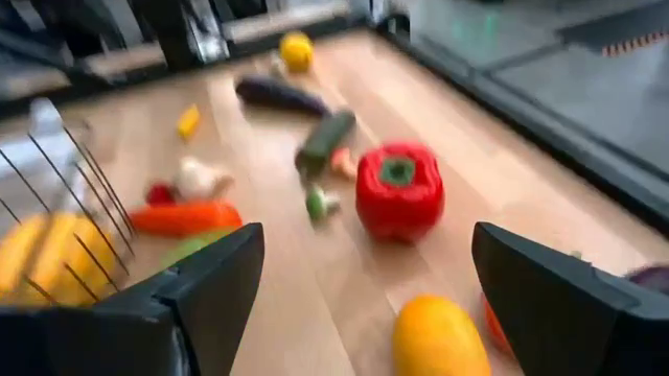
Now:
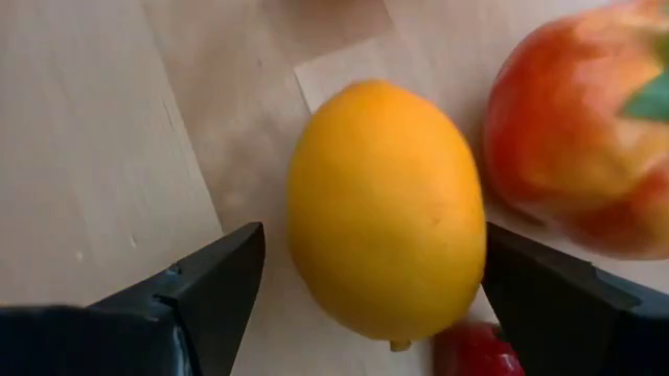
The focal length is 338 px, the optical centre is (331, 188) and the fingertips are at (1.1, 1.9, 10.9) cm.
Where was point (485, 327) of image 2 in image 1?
out of view
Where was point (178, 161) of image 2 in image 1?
[333, 343]
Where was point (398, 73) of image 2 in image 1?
[437, 290]
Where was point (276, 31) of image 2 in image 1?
[374, 277]
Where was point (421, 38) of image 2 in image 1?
[445, 272]
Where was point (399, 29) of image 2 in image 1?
[433, 269]
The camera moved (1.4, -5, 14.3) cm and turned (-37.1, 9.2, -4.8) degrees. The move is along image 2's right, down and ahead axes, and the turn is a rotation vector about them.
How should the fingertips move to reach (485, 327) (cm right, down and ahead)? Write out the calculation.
In image 1: out of view, so can't triangulate
Depth ≈ 11.5 cm
Right of the camera = (x − centre x) × depth / focal length = (485 − 331) × 11.5 / 338 = 5.2 cm
Down from the camera = (y − centre y) × depth / focal length = (327 − 188) × 11.5 / 338 = 4.7 cm
From the fingertips = (right, down, depth) − fingertips = (5.2, 4.7, 11.5) − (1.1, 1.9, 10.9) = (4.1, 2.8, 0.6) cm
Between the fingers? no
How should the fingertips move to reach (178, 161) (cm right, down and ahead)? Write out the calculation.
In image 1: (333, 343)
Lens distortion: small
Without the rotation = (333, 343) rotated by (37.1, -9.2, 4.8) degrees = (275, 111)
Parallax in x = 275 − 178 = 97 px
Pixels from centre = 275 − 331 = -56 px
Depth = (focal length × move right − pixels from centre × move ahead) / parallax = (338 × 1.4 − (-56) × 14.3) / 97 = (473.2 − (-800.8)) / 97 = 1274 / 97 = 13.1 cm
Right of the camera = (x − centre x) × depth / focal length = (178 − 331) × 13.1 / 338 = -5.9 cm
Down from the camera = (y − centre y) × depth / focal length = (161 − 188) × 13.1 / 338 = -1.0 cm
From the fingertips = (right, down, depth) − fingertips = (-5.9, -1.0, 13.1) − (1.1, 1.9, 10.9) = (-7.0, -2.9, 2.2) cm
Between the fingers? no
